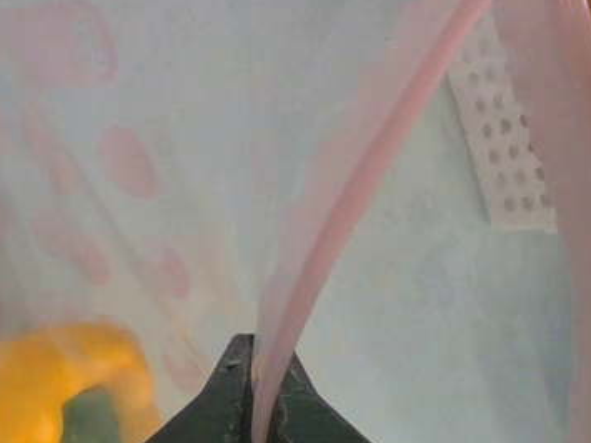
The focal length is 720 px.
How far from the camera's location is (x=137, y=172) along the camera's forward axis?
1.207ft

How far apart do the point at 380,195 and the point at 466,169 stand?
6.5 centimetres

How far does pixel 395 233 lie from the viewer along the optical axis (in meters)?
0.414

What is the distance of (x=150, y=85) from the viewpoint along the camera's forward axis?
0.374 metres

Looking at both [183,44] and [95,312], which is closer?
[95,312]

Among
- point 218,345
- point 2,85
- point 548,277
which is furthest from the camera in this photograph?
point 548,277

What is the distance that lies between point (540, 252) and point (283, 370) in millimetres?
376

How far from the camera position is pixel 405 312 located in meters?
0.413

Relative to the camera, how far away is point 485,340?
43.8cm

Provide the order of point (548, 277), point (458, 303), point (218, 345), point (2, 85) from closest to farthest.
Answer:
point (2, 85) < point (218, 345) < point (458, 303) < point (548, 277)

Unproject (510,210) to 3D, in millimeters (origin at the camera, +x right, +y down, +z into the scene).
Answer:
(128, -6, 433)

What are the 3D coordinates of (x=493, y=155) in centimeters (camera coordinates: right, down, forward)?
(11.6, -3.8, 42.7)

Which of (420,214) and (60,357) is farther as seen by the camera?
(420,214)

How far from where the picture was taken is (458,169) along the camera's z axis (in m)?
0.438

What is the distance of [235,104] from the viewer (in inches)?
15.56

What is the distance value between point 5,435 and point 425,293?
0.783 feet

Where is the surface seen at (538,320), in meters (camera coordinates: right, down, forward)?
(0.154, 0.064, 0.458)

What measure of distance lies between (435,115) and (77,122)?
207 mm

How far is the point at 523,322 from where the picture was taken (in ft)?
1.484

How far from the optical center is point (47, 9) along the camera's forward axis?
344mm

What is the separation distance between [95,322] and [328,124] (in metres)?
0.170

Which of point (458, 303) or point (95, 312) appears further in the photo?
point (458, 303)

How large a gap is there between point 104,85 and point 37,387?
151 mm
